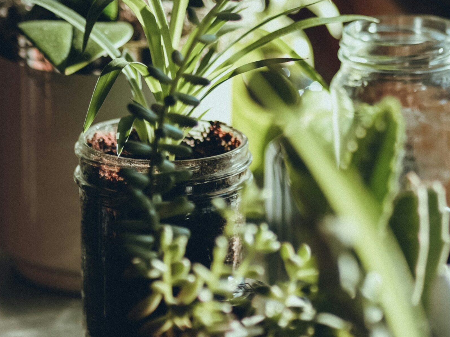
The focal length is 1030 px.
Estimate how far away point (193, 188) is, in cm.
50.8
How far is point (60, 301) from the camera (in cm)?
65.0
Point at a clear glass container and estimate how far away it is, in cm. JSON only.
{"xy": [111, 265], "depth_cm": 51.9}
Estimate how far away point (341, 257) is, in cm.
39.0
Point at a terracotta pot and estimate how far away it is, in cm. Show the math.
Position in the image: (41, 166)
Endpoints: (41, 71), (41, 283)
Apparent span = 283 - 71 = 212 px
Actual span ≈ 12.7 cm
Distance = focal length × actual span / apparent span = 1030 × 12.7 / 212 = 61.7 cm
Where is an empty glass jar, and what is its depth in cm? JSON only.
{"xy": [421, 97], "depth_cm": 61.5}
